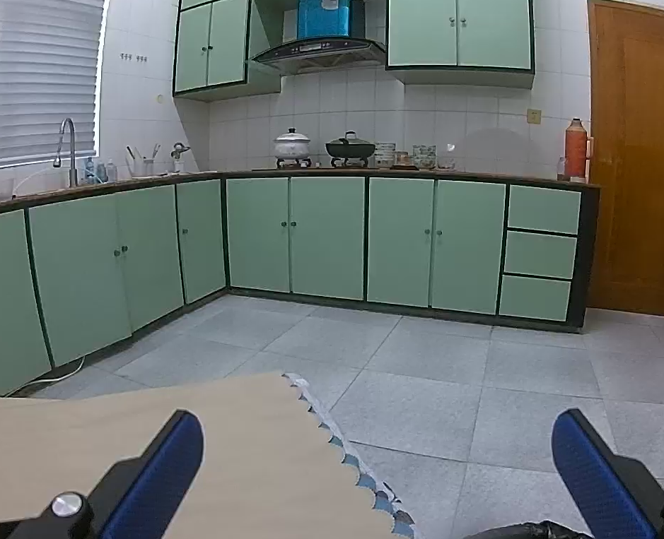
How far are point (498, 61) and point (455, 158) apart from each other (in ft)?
2.480

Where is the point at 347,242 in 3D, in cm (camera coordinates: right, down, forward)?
(8.6, -15.1, 243.9)

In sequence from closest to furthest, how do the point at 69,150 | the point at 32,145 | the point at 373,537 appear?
the point at 373,537 → the point at 32,145 → the point at 69,150

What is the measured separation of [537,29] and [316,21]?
140.1 centimetres

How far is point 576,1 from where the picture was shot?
2.062m

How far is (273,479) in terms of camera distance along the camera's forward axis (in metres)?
0.409

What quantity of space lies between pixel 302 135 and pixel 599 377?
2.203m

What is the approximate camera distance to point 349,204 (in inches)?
93.87

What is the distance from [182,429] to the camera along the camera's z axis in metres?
0.101

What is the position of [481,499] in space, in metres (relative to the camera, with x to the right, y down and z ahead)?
(0.385, 0.608, 0.980)

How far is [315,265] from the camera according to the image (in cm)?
255.3

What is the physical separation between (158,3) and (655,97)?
339.0cm

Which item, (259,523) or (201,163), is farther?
(201,163)

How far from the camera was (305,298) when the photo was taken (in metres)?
2.633

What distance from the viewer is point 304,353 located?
1.936 meters

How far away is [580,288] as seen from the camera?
197.7cm

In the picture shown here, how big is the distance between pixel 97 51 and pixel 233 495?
273.3 cm

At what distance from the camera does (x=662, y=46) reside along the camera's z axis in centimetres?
191.0

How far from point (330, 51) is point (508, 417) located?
215.6 centimetres

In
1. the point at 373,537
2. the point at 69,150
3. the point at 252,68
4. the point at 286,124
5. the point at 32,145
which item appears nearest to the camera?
the point at 373,537

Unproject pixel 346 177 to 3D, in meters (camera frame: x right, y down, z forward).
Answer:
(0.072, -0.506, 2.357)

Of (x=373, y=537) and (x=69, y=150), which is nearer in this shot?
(x=373, y=537)

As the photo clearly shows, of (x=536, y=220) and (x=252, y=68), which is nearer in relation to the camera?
(x=536, y=220)
